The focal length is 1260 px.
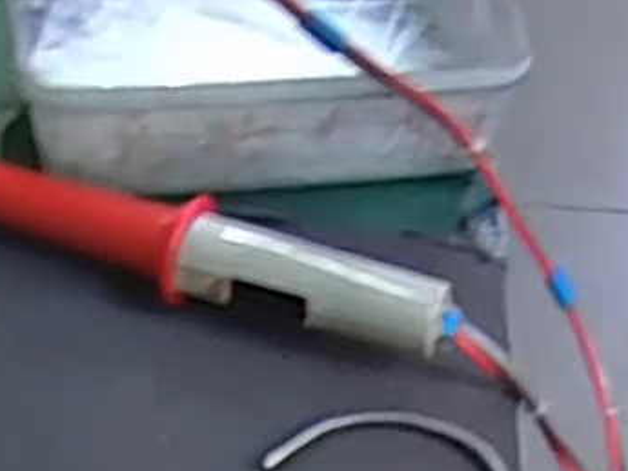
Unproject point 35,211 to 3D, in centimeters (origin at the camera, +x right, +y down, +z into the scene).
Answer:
(-11.4, -1.0, 52.0)

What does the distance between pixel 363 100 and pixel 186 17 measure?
13.9 cm

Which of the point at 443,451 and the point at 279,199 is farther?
the point at 279,199

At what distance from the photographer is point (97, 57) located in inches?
23.59

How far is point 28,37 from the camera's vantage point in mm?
613

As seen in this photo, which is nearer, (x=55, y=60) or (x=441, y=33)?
(x=55, y=60)

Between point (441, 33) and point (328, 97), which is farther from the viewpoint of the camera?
point (441, 33)

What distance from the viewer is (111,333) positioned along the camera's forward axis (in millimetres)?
504

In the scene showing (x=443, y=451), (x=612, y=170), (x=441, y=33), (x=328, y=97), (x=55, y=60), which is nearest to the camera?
(x=443, y=451)

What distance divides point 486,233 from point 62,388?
0.196 m

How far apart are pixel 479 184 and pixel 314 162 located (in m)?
0.080

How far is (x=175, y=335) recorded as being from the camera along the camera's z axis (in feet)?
1.655

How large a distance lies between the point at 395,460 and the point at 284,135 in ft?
0.500

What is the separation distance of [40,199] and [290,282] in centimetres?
11.4

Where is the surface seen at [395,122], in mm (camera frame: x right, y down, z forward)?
(36, -49, 545)

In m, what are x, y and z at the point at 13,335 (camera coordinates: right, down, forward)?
(-0.117, 0.039, 0.500)

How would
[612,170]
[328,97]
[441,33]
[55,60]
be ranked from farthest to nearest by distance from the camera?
[612,170] > [441,33] > [55,60] > [328,97]

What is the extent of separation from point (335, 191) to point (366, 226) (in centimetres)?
2.1

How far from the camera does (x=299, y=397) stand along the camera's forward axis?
0.484 metres

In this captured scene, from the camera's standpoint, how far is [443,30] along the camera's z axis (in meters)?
0.658

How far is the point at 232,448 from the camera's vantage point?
465 mm

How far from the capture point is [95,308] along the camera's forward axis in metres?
0.511

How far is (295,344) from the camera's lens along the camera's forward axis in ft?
1.634
